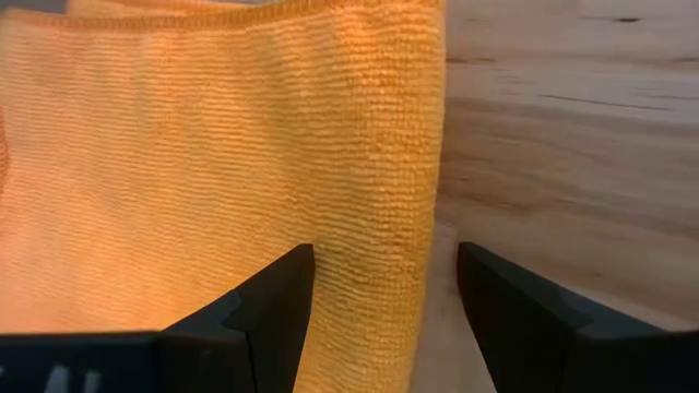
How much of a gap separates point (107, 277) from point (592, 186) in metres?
0.194

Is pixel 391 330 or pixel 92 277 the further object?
pixel 92 277

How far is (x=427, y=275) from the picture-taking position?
0.382 feet

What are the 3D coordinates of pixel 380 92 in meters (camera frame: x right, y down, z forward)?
(0.007, -0.031, 0.105)

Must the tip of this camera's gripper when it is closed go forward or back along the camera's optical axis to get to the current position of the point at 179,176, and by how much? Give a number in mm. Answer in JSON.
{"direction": "forward", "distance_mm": 31}

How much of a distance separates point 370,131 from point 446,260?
0.047 m

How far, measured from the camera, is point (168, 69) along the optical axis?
0.136 metres

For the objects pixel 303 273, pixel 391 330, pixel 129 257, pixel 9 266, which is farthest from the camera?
pixel 9 266

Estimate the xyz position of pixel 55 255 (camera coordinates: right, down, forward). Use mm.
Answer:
(-145, 28, 169)

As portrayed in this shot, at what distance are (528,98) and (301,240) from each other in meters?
0.084

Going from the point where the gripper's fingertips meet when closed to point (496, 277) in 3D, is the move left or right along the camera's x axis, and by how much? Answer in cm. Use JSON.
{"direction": "right", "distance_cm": 2.2}

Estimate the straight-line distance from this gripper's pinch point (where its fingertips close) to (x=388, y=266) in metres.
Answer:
0.004

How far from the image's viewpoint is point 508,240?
10.7 centimetres

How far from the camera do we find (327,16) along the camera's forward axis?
4.31 inches

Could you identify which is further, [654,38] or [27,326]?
[27,326]

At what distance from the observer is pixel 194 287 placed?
0.144 metres

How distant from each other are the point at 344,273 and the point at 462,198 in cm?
4.5

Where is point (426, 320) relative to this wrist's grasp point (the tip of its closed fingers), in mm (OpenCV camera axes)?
(13, 22, 9)

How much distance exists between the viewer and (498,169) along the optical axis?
10.6 centimetres

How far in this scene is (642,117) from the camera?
93 millimetres

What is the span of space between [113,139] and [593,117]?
0.582 ft

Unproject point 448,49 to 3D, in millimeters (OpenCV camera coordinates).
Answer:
(28, -46, 109)

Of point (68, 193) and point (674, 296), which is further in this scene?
point (68, 193)

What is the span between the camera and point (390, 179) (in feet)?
0.351

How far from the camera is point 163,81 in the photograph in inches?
5.40

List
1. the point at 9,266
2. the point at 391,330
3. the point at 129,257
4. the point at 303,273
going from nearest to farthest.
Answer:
the point at 303,273, the point at 391,330, the point at 129,257, the point at 9,266

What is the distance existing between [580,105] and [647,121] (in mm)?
16
